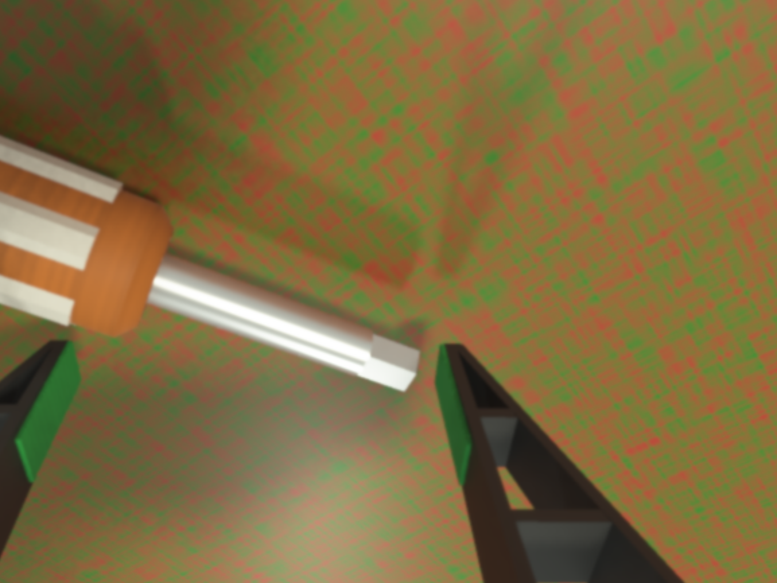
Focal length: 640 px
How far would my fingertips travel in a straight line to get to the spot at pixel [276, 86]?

5 cm

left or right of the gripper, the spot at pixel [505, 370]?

right

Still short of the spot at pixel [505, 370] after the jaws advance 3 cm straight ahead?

nope

